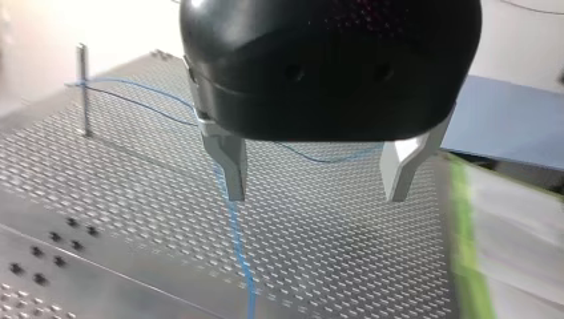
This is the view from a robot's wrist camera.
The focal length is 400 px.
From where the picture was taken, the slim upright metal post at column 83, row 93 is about 66.4 centimeters away.
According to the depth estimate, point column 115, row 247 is 51.3 centimeters from the camera.
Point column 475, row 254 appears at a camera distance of 69.6 centimeters.
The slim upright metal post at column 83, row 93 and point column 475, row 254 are 71.1 centimeters apart.
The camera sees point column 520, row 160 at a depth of 100.2 centimeters.
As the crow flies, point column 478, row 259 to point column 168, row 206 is 51.6 centimeters.
